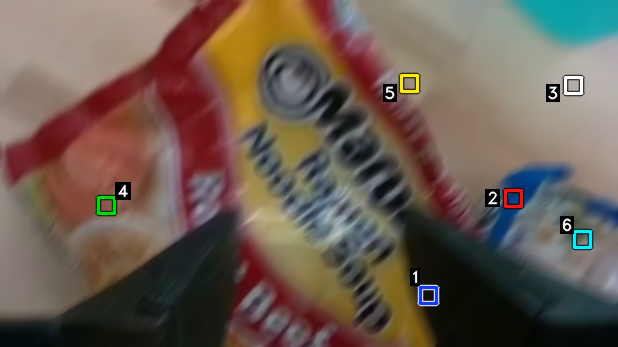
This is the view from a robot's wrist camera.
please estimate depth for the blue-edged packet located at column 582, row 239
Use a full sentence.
In camera coordinates, the blue-edged packet located at column 582, row 239 has a depth of 129 mm.
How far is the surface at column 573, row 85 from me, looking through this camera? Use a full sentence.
The surface at column 573, row 85 appears at a camera distance of 175 mm.
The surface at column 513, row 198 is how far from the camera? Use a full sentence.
Along the camera's viewing axis, the surface at column 513, row 198 is 134 mm out.
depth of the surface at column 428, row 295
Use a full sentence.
Measured from the camera, the surface at column 428, row 295 is 95 mm away.
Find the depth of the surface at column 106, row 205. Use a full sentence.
The range from the camera to the surface at column 106, row 205 is 118 mm.
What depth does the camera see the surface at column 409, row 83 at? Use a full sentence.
From where the picture was taken, the surface at column 409, row 83 is about 164 mm away.
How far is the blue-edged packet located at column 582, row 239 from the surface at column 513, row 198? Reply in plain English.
Straight-line distance, the blue-edged packet located at column 582, row 239 to the surface at column 513, row 198: 22 mm.
